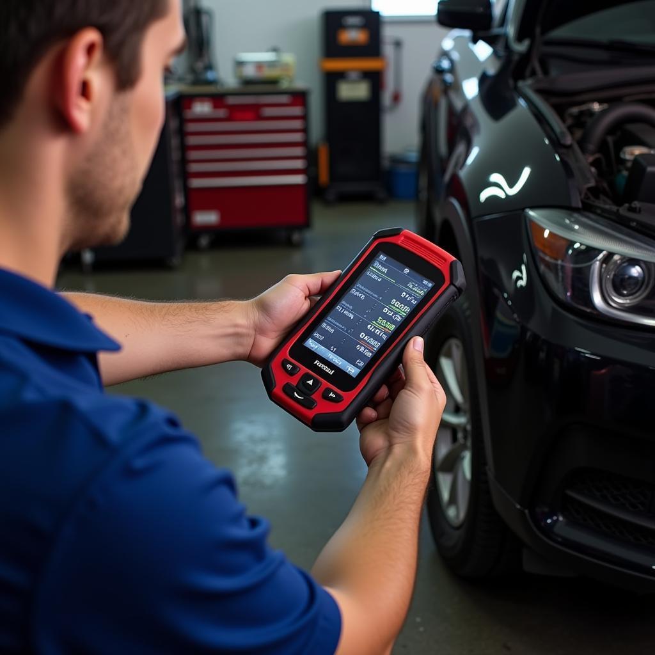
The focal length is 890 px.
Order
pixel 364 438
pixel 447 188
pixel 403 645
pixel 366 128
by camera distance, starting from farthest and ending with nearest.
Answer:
pixel 366 128, pixel 447 188, pixel 403 645, pixel 364 438

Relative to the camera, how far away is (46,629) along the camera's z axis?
53 centimetres

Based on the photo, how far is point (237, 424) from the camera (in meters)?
2.68

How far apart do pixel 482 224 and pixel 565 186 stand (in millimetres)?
170

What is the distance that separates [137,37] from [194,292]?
3478mm

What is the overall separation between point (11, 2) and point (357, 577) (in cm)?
51

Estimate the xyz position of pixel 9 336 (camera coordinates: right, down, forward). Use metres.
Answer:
(-0.21, 0.01, 0.57)

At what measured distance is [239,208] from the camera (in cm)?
496

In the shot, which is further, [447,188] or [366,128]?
[366,128]

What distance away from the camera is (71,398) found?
0.54 m

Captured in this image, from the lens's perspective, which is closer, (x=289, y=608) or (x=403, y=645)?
(x=289, y=608)

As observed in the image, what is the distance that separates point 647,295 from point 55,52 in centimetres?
102

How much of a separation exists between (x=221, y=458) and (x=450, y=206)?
1003 millimetres

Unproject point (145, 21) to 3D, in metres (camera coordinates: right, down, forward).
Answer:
(-0.13, -0.22, 0.63)

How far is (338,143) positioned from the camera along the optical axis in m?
6.45

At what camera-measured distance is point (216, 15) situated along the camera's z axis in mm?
6652

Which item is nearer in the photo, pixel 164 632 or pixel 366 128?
pixel 164 632

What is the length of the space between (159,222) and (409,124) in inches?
123

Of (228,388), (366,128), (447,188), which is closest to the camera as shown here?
(447,188)

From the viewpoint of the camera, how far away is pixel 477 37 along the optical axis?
2406 millimetres

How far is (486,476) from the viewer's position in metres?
1.63

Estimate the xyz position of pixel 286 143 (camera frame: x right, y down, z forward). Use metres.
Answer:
(-0.22, -1.02, 4.90)

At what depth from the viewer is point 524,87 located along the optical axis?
1882 millimetres
